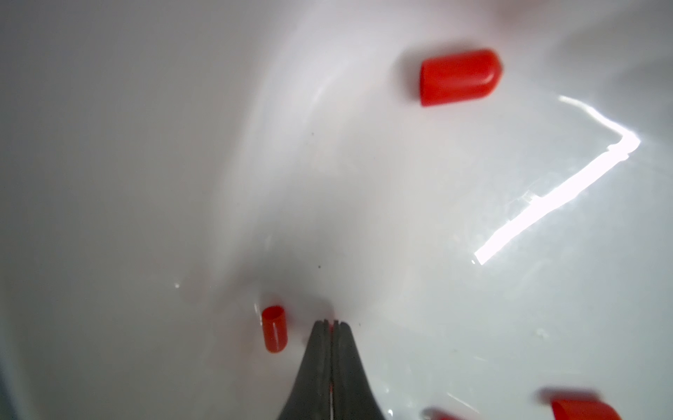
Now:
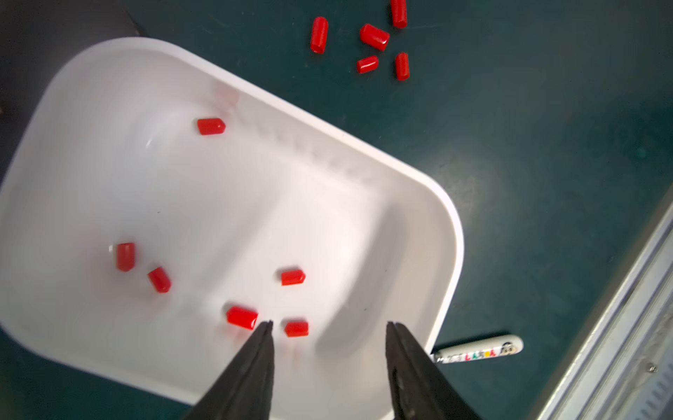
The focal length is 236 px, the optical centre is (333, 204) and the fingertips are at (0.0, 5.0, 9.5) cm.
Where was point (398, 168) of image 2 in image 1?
out of view
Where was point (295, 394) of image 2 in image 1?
out of view
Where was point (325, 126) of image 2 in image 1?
out of view
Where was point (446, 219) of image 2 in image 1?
out of view
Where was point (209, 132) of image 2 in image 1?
[448, 97]
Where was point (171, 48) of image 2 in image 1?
out of view
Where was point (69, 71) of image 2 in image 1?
out of view
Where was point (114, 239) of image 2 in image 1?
[258, 299]
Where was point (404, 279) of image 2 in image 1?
out of view
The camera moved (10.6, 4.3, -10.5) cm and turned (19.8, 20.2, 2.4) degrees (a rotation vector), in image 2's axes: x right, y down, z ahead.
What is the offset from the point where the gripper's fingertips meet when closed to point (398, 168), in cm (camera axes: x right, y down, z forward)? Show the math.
Same point in image 1: out of view, so can't triangulate
Depth ~ 13.6 cm
Right of the camera ~ 3.7 cm
Down from the camera ~ -1.9 cm
Offset = (right, down, depth) - fingertips = (3.7, -1.9, 13.6) - (0.0, 5.0, 9.5) = (3.7, -6.9, 4.1) cm
Would closing now pinch that exact spot? no
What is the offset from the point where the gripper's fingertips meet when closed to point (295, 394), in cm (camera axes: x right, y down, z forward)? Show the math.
Same point in image 1: out of view, so can't triangulate
Depth ~ 17.9 cm
Right of the camera ~ -2.9 cm
Down from the camera ~ 13.6 cm
Offset = (right, down, depth) - fingertips = (-2.9, 13.6, 17.9) - (0.0, 5.0, 9.5) = (-2.9, 8.6, 8.4) cm
Would closing now pinch that exact spot? no
